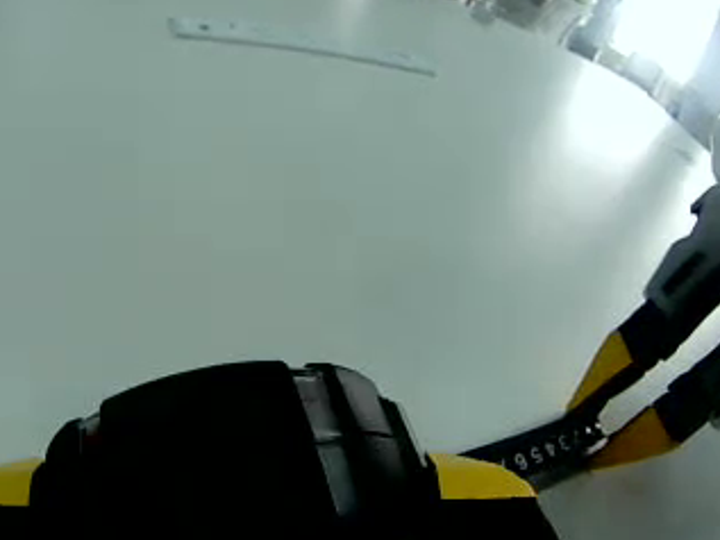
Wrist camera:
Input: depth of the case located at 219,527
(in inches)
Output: Roughly 2.8 inches.
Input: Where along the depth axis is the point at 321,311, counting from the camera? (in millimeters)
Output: The depth is 217 millimeters.
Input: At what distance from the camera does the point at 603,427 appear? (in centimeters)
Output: Estimated at 23.3 centimeters.
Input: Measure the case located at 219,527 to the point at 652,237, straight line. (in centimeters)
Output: Close to 52.0 centimeters.
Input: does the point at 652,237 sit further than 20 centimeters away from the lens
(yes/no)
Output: yes
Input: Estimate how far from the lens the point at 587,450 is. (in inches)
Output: Looks like 7.9 inches.
